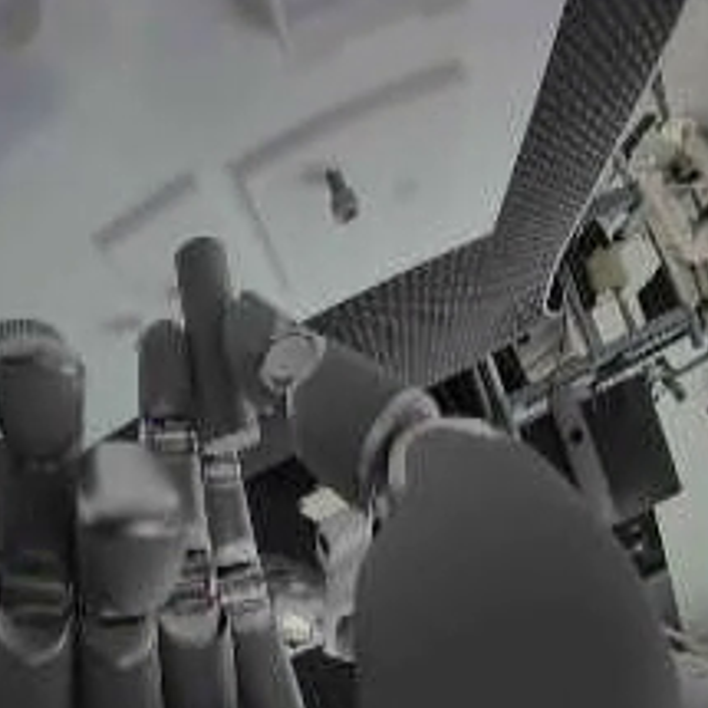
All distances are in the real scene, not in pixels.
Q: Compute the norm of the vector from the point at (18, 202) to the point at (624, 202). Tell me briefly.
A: Straight line: 135.6 cm.
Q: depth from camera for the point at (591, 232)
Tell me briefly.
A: Depth: 119.6 cm.
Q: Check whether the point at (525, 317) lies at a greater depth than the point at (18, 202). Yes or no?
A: yes
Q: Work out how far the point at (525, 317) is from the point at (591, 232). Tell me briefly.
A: Around 78.3 cm.
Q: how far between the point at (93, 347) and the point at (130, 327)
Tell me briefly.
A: Around 2.4 cm, point to point.
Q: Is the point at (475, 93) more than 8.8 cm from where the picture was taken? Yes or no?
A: yes
